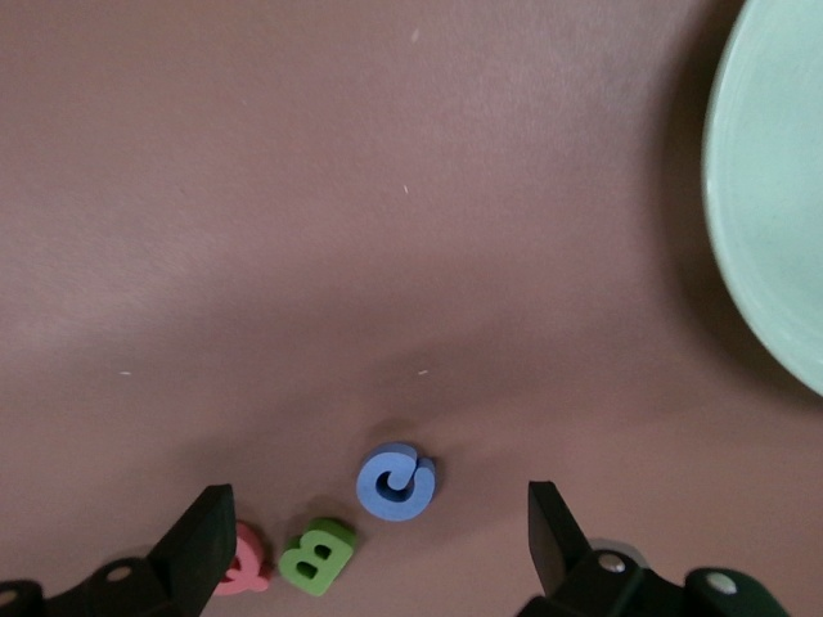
Question: How far apart are the jaw tips and the blue curled letter?
Answer: About 4.1 centimetres

